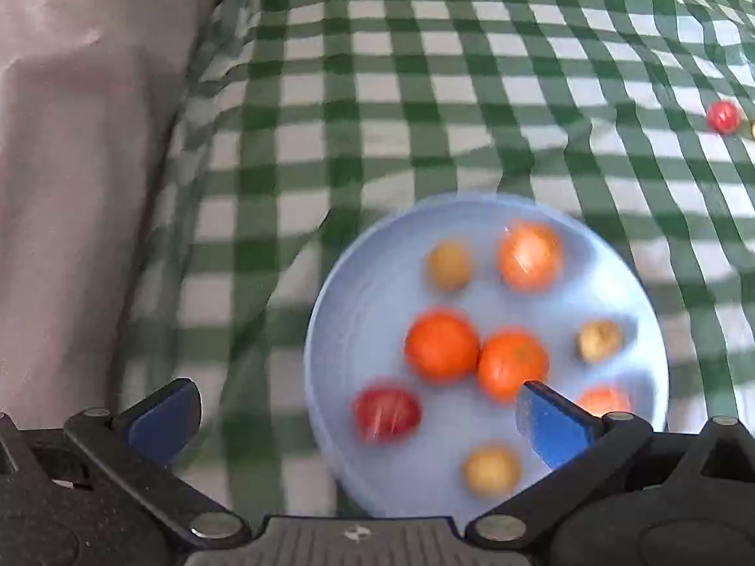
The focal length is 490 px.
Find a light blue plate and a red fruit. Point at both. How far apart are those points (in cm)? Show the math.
Light blue plate: pixel (363, 328), depth ≈ 25.3 cm
Red fruit: pixel (385, 413), depth ≈ 21.7 cm
Offset in the image plane ≈ 3.7 cm
Depth offset = 25.3 - 21.7 = 3.6 cm
Total distance = sqrt(offset in the image plane^2 + depth offset^2) = sqrt(3.7^2 + 3.6^2) = 5.2 cm
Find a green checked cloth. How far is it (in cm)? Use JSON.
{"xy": [506, 28], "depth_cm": 40.4}
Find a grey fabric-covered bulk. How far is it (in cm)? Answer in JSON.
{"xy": [50, 93], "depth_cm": 18.6}
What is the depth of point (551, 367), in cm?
24.9
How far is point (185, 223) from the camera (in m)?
0.29
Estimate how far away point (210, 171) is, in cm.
31.7
